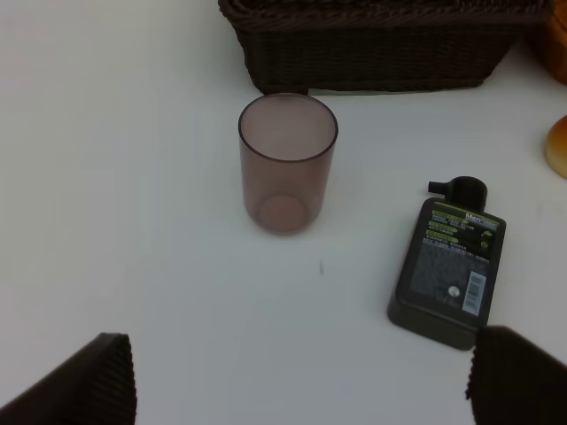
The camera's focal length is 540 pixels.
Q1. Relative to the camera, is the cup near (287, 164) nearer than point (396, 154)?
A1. yes

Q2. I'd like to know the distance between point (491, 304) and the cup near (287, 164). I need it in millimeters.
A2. 170

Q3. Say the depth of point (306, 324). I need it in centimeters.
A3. 39.5

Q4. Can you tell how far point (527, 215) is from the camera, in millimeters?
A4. 461

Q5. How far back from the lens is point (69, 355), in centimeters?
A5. 37.3

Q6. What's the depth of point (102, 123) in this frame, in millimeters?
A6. 495

